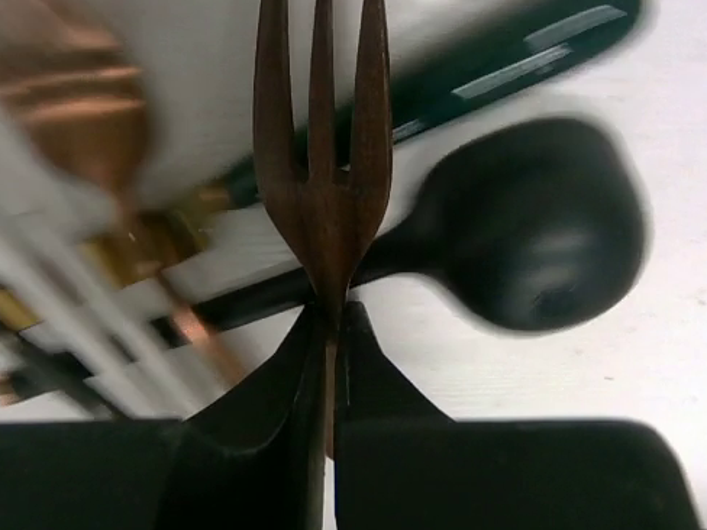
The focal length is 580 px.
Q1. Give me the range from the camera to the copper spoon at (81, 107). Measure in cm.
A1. 10.1 cm.

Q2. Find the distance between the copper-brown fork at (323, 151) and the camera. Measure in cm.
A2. 10.6 cm.

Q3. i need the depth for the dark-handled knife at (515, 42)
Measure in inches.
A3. 3.9 in.

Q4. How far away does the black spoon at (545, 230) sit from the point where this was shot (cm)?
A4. 11.3 cm.

